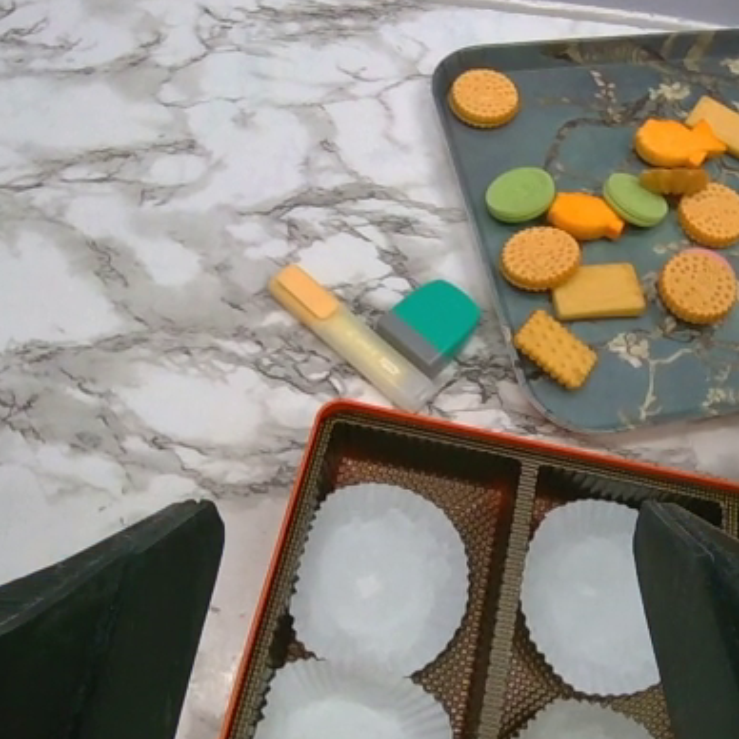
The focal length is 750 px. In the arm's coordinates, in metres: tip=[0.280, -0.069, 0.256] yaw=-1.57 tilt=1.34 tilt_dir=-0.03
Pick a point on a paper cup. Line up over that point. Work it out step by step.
Paper cup: at (383, 574)
Going straight down, the gripper lands at: (388, 682)
Offset right in the image ≈ -0.005 m
Offset up in the image ≈ 0.051 m
Image right, in the arm's axes = (cos(yaw), sin(yaw)) = (cos(-1.57), sin(-1.57)) = (0.001, -1.000)
Image up, in the arm's axes = (-sin(yaw), cos(yaw)) = (1.000, 0.001)
Move = offset right × image right + offset up × image up = -0.005 × (0.001, -1.000) + 0.051 × (1.000, 0.001) = (0.051, 0.005) m
Goal = tip + move = (0.280, -0.069) + (0.051, 0.005) = (0.331, -0.064) m
Distance to move = √(0.051² + 0.005²) = 0.051 m
Lined up to begin with (within 0.02 m)? 0.051 ≥ 0.02, so no
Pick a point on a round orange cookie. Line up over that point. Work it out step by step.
Round orange cookie: at (696, 284)
Going straight down, the gripper lands at: (388, 682)
Offset right in the image ≈ 0.177 m
Offset up in the image ≈ 0.233 m
Image right, in the arm's axes = (cos(yaw), sin(yaw)) = (cos(-1.57), sin(-1.57)) = (0.001, -1.000)
Image up, in the arm's axes = (-sin(yaw), cos(yaw)) = (1.000, 0.001)
Move = offset right × image right + offset up × image up = 0.177 × (0.001, -1.000) + 0.233 × (1.000, 0.001) = (0.233, -0.177) m
Goal = tip + move = (0.280, -0.069) + (0.233, -0.177) = (0.513, -0.246) m
Distance to move = √(0.233² + (-0.177)²) = 0.293 m
Lined up to begin with (within 0.02 m)? 0.293 ≥ 0.02, so no
